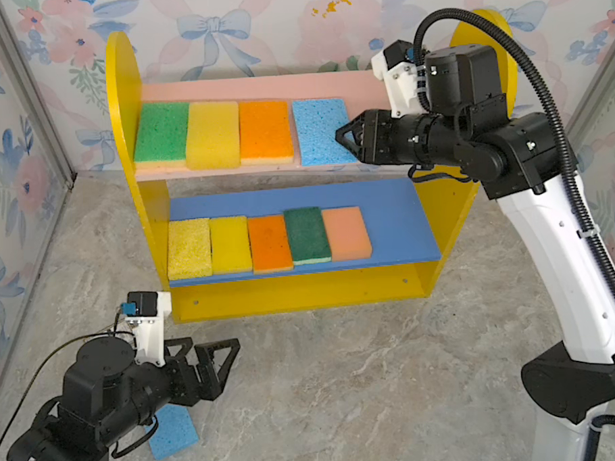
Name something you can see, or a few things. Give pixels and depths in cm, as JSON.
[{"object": "bright green scrub sponge", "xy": [161, 131], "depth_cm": 68.7}, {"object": "yellow scrub sponge", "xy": [231, 236], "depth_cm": 91.7}, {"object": "orange scrub sponge", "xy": [268, 239], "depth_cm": 91.0}, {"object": "pink orange sponge", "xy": [348, 237], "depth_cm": 91.1}, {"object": "porous yellow sponge", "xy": [189, 239], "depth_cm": 91.1}, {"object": "dark green scrub sponge", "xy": [305, 227], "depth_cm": 92.4}]
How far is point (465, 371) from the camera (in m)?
0.923
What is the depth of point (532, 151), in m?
0.469
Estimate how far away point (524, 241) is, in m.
0.504
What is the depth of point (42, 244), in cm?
116.2
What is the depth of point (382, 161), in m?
0.614
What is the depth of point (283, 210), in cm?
95.0
